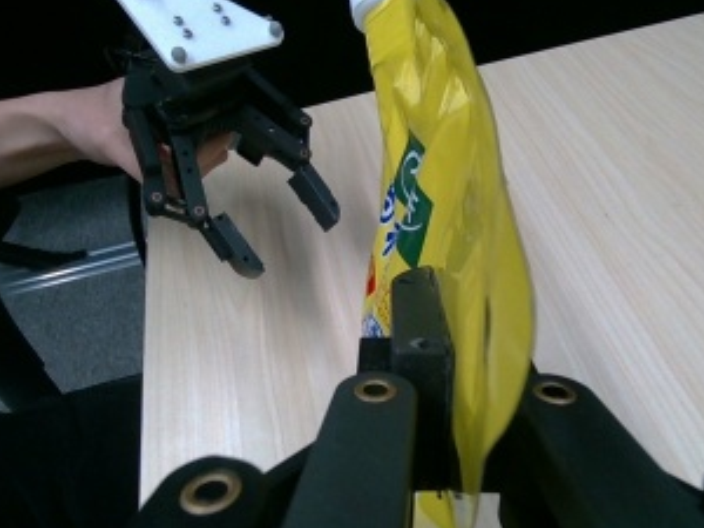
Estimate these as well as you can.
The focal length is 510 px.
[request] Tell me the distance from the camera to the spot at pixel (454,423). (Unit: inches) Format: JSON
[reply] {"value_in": 3.1}
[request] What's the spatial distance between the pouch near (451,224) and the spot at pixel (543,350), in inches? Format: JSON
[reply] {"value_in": 9.6}
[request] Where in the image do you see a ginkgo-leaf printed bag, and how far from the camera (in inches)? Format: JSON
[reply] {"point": null, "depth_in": null}
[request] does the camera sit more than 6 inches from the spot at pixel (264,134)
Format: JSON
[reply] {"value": true}
